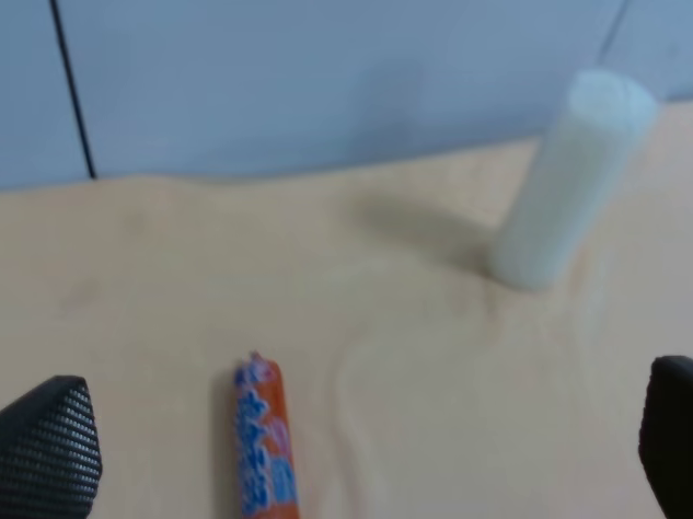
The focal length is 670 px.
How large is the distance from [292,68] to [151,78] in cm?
9.5

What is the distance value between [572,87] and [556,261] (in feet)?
0.395

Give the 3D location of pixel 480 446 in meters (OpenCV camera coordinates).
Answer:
(0.074, 0.103, 0.371)

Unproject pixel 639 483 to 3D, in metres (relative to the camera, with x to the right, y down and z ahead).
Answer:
(0.162, 0.123, 0.371)

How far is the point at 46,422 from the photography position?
102 millimetres

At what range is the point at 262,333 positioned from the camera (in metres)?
0.399

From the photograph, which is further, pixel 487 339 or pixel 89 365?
pixel 487 339

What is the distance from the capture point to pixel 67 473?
10.9 centimetres

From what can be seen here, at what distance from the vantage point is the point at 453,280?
44.3 centimetres

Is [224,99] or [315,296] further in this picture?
[224,99]

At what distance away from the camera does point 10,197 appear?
0.442m

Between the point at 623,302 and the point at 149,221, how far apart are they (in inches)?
12.61

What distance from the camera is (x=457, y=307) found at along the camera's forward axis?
43.0 cm

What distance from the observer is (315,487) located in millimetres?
345

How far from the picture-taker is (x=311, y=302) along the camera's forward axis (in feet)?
1.369

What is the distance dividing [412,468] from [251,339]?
11.7 centimetres

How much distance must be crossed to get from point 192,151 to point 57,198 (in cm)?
9.7

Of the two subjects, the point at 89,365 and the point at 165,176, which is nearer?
the point at 89,365

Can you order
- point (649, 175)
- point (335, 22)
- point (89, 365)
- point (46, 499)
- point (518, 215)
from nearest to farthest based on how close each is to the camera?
point (46, 499) → point (89, 365) → point (518, 215) → point (335, 22) → point (649, 175)

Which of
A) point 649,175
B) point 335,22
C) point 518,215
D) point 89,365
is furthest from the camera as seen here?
point 649,175

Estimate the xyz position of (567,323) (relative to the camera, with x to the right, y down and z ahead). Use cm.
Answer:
(14.3, 4.1, 43.4)

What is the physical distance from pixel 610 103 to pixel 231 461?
26.7 cm

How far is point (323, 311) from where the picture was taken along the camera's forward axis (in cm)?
41.4
